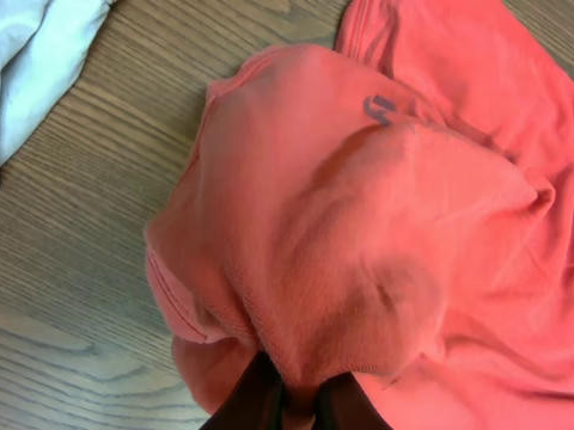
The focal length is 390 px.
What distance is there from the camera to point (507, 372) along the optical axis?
0.309m

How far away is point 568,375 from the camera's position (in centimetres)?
32.6

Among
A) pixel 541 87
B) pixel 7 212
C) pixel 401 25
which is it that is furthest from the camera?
pixel 541 87

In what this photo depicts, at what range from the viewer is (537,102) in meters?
0.315

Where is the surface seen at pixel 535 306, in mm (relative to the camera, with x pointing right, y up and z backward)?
(208, -77, -314)

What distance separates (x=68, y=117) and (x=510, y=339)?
37.2 cm

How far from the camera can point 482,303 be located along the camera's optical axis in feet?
0.994

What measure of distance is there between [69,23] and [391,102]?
0.217m

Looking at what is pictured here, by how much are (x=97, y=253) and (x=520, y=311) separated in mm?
331

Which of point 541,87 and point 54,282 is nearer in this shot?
point 54,282

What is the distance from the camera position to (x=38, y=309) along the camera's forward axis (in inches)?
10.65

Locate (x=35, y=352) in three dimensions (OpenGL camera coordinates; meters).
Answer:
(-0.174, -0.095, -0.272)

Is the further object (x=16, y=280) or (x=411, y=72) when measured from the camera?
(x=411, y=72)

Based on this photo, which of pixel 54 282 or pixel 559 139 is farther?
pixel 559 139

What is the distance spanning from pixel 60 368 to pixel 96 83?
20.0cm

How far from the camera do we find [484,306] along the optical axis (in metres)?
0.303

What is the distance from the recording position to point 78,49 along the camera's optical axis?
0.243m

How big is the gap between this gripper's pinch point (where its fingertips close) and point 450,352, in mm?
242

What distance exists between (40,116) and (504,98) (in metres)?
0.343

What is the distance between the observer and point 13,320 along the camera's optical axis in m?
0.269

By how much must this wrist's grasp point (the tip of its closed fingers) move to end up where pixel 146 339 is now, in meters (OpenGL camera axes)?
(-0.104, -0.056, -0.188)

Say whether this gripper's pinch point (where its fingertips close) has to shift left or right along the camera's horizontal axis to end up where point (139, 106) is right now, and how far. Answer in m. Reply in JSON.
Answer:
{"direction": "left", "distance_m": 0.104}

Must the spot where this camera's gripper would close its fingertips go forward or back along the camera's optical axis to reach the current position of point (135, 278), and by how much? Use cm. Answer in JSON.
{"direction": "forward", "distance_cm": 18.4}

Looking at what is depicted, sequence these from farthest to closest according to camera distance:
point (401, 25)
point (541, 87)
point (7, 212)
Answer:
point (541, 87) > point (401, 25) > point (7, 212)

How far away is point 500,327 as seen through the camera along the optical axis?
307mm

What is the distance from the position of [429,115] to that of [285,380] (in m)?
0.270

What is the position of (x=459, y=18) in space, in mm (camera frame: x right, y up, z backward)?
(137, 156, -301)
